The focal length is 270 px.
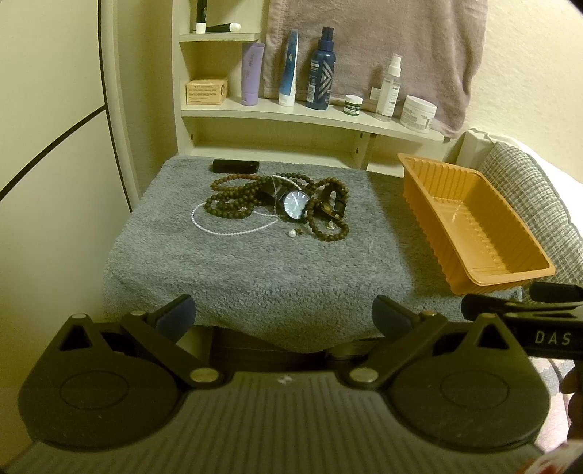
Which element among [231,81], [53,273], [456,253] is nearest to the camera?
[456,253]

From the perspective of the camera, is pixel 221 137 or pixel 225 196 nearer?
pixel 225 196

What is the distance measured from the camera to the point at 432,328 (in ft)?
0.253

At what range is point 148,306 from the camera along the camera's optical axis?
0.931 ft

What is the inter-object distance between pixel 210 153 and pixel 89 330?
0.460 metres

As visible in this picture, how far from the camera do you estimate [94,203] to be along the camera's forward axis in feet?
1.404

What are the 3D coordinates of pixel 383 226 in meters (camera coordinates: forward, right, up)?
(0.371, 0.131, 0.014)

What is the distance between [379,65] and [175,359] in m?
0.519

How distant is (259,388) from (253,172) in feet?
1.319

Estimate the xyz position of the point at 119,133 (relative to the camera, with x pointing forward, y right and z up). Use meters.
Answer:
(0.448, -0.351, 0.210)

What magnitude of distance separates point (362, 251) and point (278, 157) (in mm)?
256

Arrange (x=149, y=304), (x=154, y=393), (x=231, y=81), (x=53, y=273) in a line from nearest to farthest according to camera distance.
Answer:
(x=154, y=393), (x=149, y=304), (x=53, y=273), (x=231, y=81)

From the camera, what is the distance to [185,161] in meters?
0.437

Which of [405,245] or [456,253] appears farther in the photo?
[405,245]

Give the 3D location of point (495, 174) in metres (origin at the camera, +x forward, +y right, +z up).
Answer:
(0.409, 0.398, 0.119)

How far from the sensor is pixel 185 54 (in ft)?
1.115

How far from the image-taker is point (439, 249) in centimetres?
31.9

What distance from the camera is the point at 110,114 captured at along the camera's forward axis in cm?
41.1

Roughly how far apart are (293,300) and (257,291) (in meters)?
0.039

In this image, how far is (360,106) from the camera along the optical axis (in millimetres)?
429

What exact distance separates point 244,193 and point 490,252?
400mm

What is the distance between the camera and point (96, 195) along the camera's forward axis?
1.410 feet

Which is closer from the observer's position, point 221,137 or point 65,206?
point 65,206
